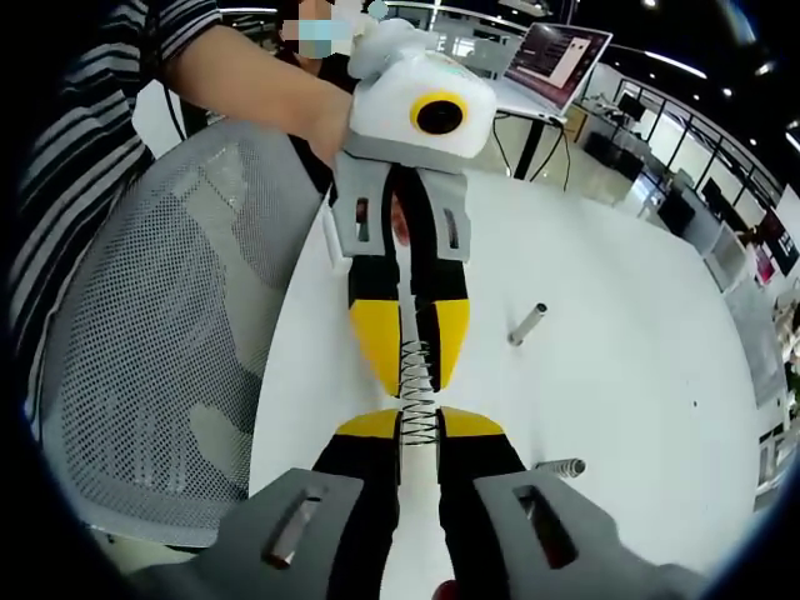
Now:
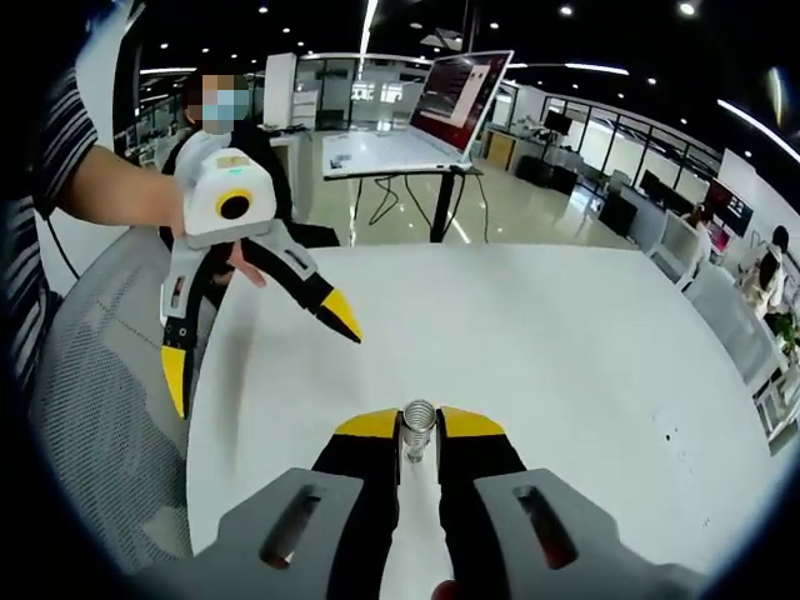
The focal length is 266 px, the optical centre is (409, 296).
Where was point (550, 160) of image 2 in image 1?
[619, 143]
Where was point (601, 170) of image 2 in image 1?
[667, 166]
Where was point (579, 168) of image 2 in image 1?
[646, 157]
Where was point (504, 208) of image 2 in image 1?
[569, 177]
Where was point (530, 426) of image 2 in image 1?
[604, 341]
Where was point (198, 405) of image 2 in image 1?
[299, 275]
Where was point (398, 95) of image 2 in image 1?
[470, 50]
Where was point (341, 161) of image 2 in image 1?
hidden
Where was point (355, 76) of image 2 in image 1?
[427, 26]
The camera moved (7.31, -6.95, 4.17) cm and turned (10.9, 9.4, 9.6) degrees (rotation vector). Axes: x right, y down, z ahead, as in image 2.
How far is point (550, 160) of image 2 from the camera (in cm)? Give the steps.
Match in image 1: (619, 143)
Lens distortion: too large to triangulate
Depth ≈ 407.2 cm
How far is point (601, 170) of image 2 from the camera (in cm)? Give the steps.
Match in image 1: (667, 166)
Lens distortion: too large to triangulate
Depth ≈ 394.2 cm
